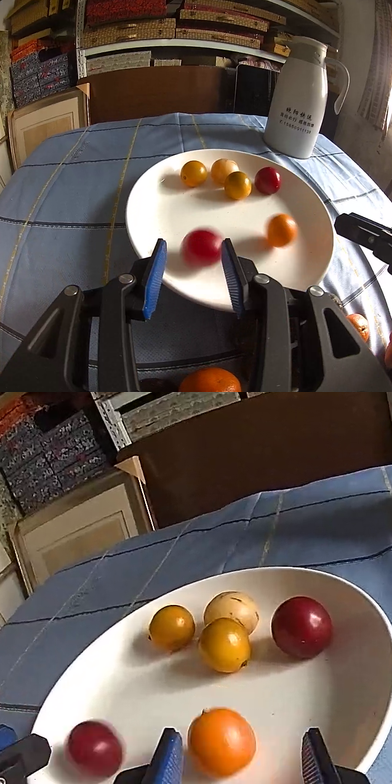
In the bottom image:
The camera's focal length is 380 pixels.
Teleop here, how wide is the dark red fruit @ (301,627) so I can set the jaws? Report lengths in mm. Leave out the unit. 41
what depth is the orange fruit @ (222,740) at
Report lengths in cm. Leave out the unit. 18.5
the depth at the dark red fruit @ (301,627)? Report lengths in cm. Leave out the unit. 24.0
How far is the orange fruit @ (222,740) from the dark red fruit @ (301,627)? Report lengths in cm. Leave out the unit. 9.3
